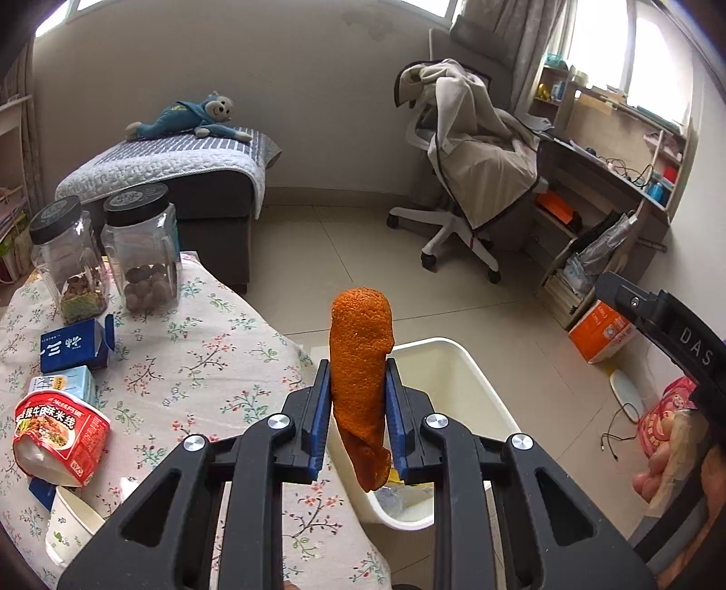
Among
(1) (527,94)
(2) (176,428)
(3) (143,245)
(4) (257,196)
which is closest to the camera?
(2) (176,428)

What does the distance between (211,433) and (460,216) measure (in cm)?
123.8

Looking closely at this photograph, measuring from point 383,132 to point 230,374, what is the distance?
1.25 meters

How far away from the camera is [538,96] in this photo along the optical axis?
1069 mm

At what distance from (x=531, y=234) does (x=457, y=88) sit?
3.775 feet

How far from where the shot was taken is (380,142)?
1.17m

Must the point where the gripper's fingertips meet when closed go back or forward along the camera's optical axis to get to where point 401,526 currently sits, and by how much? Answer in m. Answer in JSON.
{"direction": "forward", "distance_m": 0.068}

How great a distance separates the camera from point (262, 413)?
0.873 ft

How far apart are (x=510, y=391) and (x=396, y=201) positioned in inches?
43.16

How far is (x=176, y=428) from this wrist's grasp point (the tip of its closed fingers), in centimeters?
23.0

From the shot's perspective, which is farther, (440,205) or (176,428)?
(440,205)

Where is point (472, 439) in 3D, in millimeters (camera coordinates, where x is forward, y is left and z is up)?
(66, -32, -38)

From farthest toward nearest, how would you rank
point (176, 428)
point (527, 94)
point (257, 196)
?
1. point (527, 94)
2. point (257, 196)
3. point (176, 428)

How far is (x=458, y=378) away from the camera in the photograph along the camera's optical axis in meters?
0.40

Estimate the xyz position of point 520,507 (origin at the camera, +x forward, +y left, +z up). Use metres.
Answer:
(0.044, -0.038, -0.049)

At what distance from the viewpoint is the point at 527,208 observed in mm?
1262

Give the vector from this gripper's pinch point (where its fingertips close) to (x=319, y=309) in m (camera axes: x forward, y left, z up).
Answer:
(0.650, 0.106, 0.010)

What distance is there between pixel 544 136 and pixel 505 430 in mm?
1195

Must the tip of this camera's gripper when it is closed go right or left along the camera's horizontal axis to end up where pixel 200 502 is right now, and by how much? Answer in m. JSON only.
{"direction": "left", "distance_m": 0.037}

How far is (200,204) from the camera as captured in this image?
1.691ft

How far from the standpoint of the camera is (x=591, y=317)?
0.85 meters

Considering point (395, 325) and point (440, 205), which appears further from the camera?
point (440, 205)

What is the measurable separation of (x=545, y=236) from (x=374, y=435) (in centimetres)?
176.7

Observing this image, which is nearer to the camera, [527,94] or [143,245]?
[143,245]

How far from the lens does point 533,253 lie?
4.803 feet

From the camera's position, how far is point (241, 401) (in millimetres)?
270

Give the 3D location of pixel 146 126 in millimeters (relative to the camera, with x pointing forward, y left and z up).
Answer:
(552, 655, 541)
